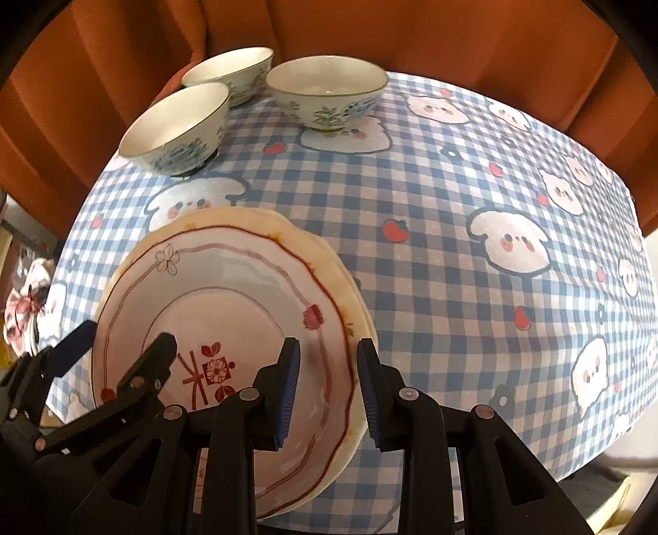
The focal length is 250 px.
**Is distance camera to the point at <388, 256> smaller than 40 cm? (yes/no)**
Yes.

**Is distance camera to the point at <325, 331> smaller than 8 cm? (yes/no)**
No.

**Is distance camera to the point at <304, 497> smaller than 20 cm? (yes/no)**
Yes.

**Is distance camera to the point at <139, 399> smaller than 6 cm? (yes/no)**
No.

**Is distance camera to the point at <337, 279> smaller than 20 cm? (yes/no)**
Yes.

**Is distance camera to the point at <306, 461> smaller than 4 cm? (yes/no)**
No.

**i need the depth for the point at <475, 282>**
About 18.5 cm.

